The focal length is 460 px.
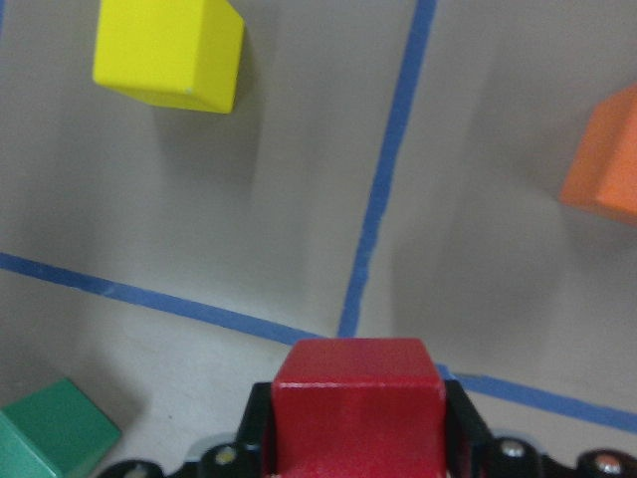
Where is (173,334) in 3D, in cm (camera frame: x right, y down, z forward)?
(-8.6, 5.6, 27.3)

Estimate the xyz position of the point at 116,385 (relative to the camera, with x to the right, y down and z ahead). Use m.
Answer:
(-0.124, 0.090, 0.282)

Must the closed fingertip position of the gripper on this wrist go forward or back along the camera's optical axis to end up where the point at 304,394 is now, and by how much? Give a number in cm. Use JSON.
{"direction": "back", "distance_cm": 2.6}

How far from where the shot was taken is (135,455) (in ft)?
0.939

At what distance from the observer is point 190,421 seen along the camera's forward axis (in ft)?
0.911

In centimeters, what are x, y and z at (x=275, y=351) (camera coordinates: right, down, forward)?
(-2.6, 6.4, 26.4)

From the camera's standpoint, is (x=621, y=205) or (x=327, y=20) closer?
(x=621, y=205)

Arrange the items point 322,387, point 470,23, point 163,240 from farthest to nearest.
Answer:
point 163,240
point 470,23
point 322,387

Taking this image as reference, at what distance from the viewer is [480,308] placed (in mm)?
245

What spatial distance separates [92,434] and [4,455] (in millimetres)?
44

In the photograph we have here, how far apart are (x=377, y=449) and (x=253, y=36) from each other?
0.210 metres

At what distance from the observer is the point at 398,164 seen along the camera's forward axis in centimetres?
24.2

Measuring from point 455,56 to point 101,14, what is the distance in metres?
0.169

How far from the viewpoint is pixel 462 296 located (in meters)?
0.245

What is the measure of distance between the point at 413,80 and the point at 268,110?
7.8 centimetres

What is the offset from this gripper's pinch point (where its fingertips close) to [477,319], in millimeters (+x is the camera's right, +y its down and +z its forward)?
(71, -15, 86)

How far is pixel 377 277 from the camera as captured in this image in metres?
0.251

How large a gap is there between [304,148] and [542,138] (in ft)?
0.396

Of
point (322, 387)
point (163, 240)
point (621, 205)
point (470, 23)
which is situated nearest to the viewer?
point (322, 387)

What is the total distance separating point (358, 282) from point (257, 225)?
64mm

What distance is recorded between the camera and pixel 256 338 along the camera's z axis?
26.5 cm

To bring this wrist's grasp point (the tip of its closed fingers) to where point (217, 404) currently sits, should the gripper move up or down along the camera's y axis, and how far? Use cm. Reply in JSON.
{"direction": "down", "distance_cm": 4.0}

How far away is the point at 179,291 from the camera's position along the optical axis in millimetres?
269

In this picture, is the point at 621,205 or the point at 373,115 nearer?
the point at 621,205

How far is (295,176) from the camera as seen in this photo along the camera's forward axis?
0.252 meters

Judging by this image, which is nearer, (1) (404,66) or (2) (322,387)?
(2) (322,387)

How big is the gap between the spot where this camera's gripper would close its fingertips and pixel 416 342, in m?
0.032
